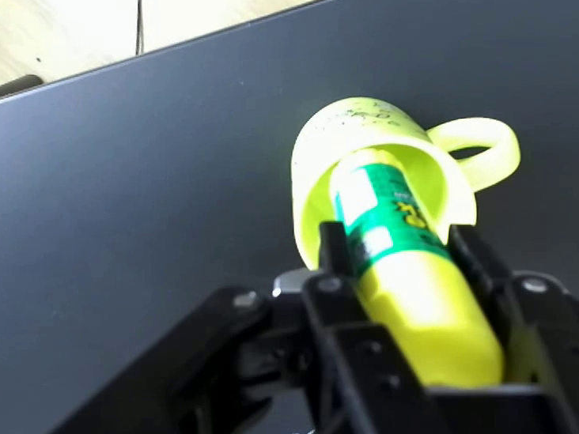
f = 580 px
Prompt: What's the front-to-back distance from the spot at (236, 98) to the spot at (43, 32), relative to the camera (inches)?
Response: ~27.5 inches

Prompt: What is the direct line distance between the spot at (227, 171) and the spot at (143, 121) (inches)?
Response: ~2.3 inches

Prompt: Is the distance from the camera to the spot at (334, 244) greater than the distance to the spot at (227, 171)?
Response: no

Prompt: What distance is the spot at (143, 121) from the camera at (inches)?
Response: ~13.7 inches

Prompt: What's the depth of the spot at (194, 355) in this frame (inches)?
Response: ~4.1 inches

Prompt: I want to know how far the spot at (194, 355) is from the spot at (236, 98). [inches]
Response: ~10.2 inches

Prompt: What depth does the camera see the spot at (254, 307) at (inches)?
Response: ~4.7 inches

